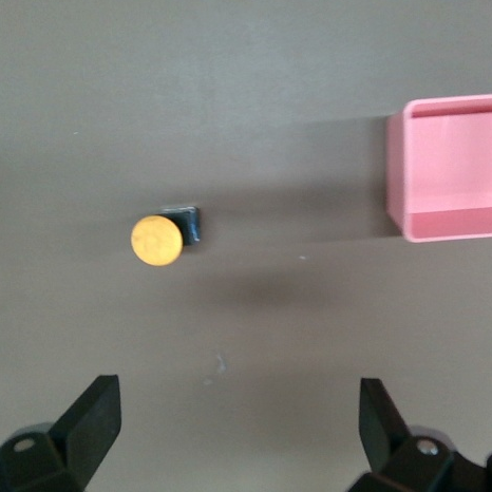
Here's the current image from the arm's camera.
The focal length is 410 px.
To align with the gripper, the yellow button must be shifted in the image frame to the right.
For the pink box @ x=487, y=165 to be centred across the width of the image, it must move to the left.
